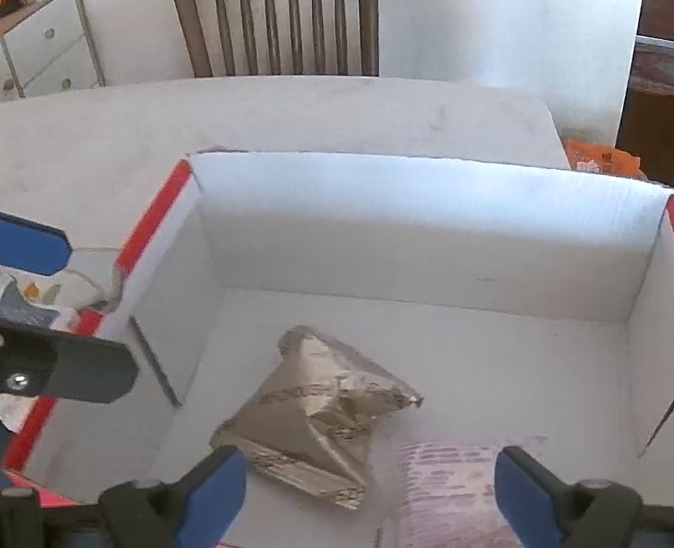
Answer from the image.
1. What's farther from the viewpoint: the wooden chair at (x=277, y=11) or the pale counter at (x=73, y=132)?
The wooden chair.
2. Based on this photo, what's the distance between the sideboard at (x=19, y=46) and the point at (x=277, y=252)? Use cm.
103.8 cm.
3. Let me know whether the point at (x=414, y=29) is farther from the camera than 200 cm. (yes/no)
No.
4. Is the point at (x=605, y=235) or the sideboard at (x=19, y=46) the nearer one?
The point at (x=605, y=235).
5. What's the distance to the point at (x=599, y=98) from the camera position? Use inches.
47.3 in.
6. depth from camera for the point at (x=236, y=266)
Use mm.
377 mm.
